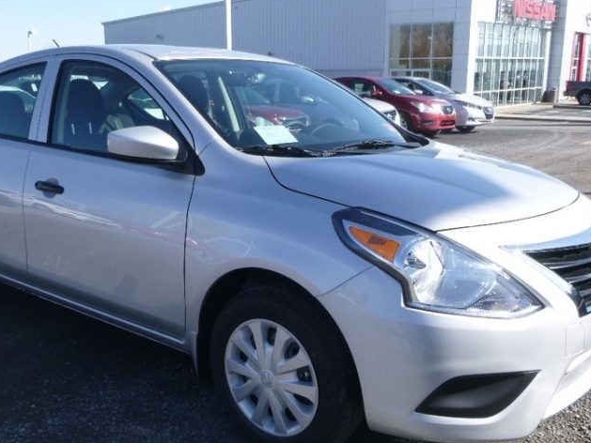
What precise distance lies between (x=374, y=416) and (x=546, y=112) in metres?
31.3

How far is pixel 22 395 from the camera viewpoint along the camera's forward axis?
3587 mm

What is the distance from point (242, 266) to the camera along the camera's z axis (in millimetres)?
2959

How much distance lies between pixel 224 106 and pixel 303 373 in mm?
1434

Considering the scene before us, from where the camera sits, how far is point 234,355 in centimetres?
309

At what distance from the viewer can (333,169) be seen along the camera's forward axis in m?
3.11

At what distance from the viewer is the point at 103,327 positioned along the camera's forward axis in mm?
4563

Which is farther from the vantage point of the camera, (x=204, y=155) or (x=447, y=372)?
(x=204, y=155)

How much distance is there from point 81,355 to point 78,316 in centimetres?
71

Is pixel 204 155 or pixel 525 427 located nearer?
pixel 525 427

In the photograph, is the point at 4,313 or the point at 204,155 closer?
the point at 204,155

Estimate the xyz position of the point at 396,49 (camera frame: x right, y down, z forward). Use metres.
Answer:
(4.51, -7.71, 32.88)

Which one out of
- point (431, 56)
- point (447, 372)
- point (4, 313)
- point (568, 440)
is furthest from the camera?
point (431, 56)

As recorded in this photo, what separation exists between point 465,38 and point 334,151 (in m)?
28.9

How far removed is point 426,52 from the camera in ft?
106

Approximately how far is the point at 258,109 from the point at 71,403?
70.0 inches

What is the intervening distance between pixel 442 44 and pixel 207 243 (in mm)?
30280

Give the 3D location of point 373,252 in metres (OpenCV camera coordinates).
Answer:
(0.28, 0.12, 2.67)

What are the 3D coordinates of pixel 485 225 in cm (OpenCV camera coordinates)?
(71, 2, 277)

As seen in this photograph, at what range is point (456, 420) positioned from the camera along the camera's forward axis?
2.65m

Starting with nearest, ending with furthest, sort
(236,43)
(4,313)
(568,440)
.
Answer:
(568,440) → (4,313) → (236,43)

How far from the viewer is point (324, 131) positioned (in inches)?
151

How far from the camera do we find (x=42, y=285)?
4.02m
